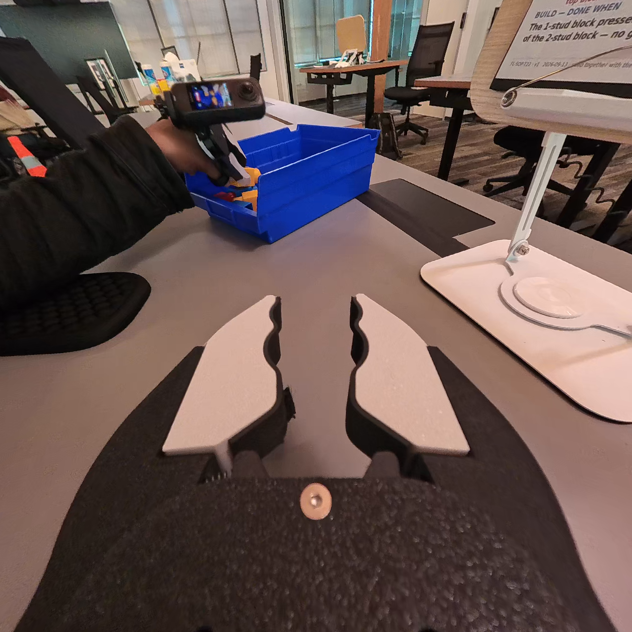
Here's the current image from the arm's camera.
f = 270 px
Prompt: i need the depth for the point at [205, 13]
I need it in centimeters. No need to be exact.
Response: 490 cm

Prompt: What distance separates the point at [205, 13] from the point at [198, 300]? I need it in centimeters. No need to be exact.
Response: 745 cm

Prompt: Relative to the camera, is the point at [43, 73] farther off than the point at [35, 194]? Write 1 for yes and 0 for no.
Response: 1

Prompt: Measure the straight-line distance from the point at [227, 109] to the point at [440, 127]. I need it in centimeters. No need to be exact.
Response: 493 cm

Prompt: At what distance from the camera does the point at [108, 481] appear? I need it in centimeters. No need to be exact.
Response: 6 cm

